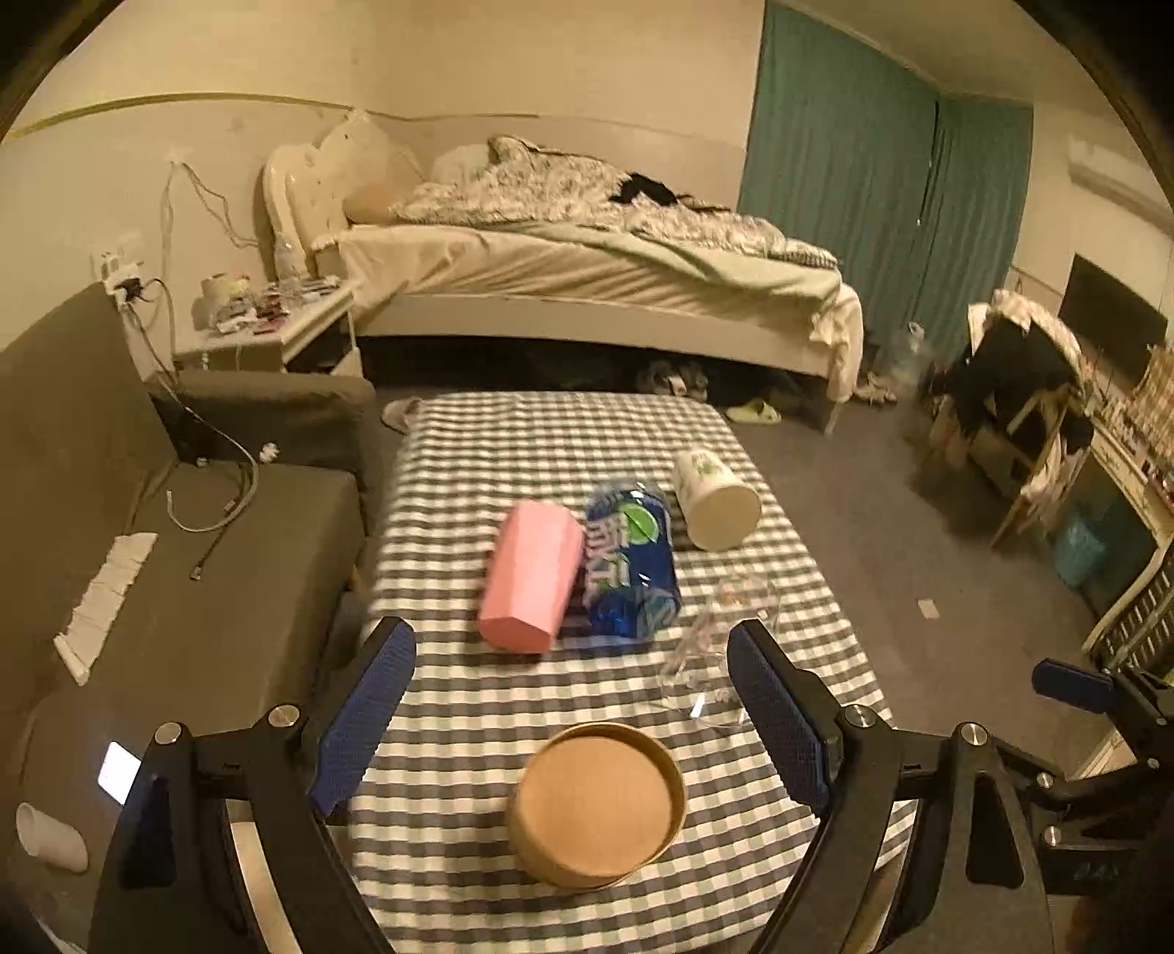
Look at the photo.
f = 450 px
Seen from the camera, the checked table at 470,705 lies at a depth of 10.6 in.
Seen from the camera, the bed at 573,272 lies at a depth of 50.4 in.
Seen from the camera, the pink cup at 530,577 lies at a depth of 11.5 in.
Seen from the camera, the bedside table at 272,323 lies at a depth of 33.5 in.
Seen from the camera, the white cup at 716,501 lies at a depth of 14.4 in.
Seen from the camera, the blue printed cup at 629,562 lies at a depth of 11.5 in.
